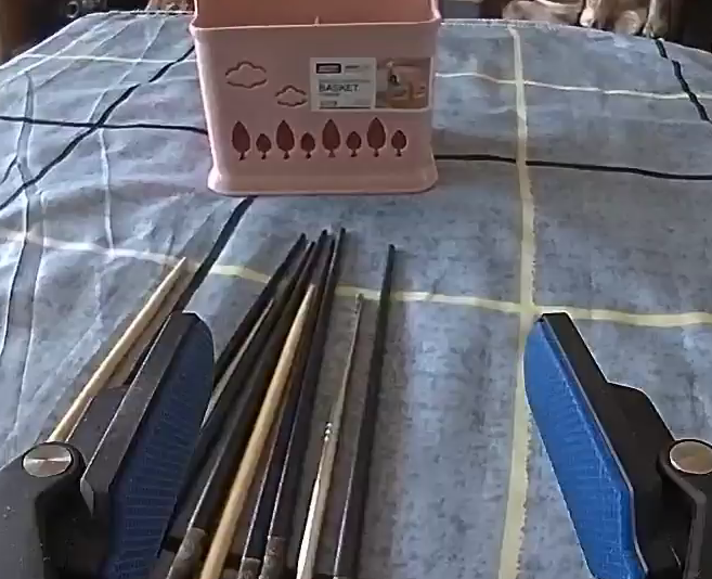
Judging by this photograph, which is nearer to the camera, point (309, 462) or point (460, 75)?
point (309, 462)

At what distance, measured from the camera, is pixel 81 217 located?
0.389 m

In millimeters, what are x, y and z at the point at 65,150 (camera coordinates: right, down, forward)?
(-221, -98, 465)

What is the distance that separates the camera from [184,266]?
1.163 feet

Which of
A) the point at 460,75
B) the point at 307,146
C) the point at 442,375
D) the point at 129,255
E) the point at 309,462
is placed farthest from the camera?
the point at 460,75

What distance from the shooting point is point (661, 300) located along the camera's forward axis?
0.315 meters

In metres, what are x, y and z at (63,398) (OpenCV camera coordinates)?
(-0.130, 0.053, 0.279)

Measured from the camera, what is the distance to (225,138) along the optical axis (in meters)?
0.399

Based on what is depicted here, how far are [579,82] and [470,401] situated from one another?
1.283ft

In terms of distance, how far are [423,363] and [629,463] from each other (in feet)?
0.698

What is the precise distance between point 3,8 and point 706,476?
5.917 ft

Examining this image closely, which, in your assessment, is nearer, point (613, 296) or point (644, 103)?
point (613, 296)

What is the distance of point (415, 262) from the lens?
35.4 centimetres

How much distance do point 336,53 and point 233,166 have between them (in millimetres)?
100

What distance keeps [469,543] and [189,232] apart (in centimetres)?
24.1

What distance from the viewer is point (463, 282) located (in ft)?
1.112

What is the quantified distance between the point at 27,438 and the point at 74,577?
0.722 ft

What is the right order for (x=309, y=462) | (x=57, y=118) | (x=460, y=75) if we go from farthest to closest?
(x=460, y=75) → (x=57, y=118) → (x=309, y=462)

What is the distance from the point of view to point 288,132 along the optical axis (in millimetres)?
397

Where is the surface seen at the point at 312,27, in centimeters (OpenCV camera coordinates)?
(-2.5, -14.5, 35.1)

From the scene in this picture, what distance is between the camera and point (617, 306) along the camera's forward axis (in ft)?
1.045

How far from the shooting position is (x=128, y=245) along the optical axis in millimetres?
369

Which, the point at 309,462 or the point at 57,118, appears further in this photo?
the point at 57,118
